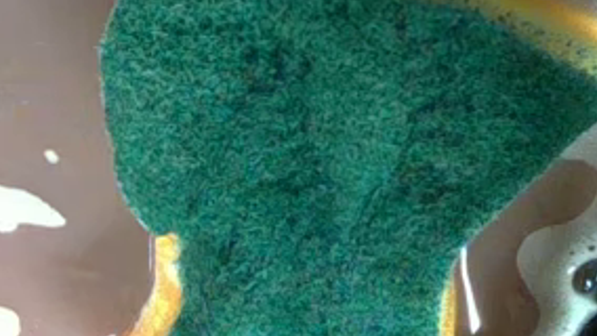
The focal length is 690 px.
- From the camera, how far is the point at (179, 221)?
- roughly 10.5cm
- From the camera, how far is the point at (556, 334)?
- roughly 14.3cm
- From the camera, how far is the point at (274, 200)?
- roughly 10.2cm
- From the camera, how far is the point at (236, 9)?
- roughly 8.7cm
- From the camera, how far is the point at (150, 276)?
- roughly 14.8cm
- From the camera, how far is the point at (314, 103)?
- roughly 9.3cm
